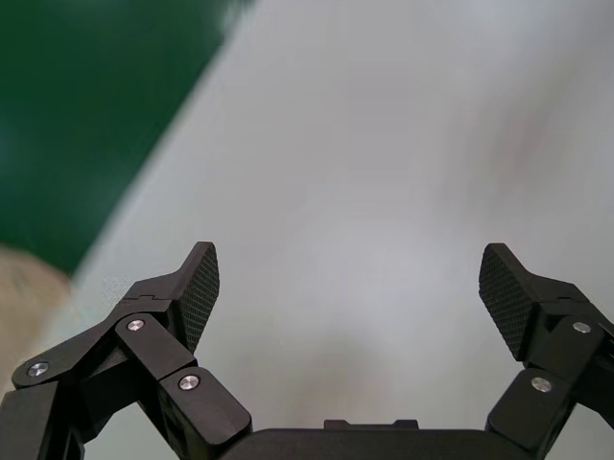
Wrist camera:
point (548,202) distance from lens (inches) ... 17.8
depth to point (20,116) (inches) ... 17.7
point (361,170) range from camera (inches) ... 18.0
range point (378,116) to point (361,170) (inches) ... 2.6
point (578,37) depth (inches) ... 19.2
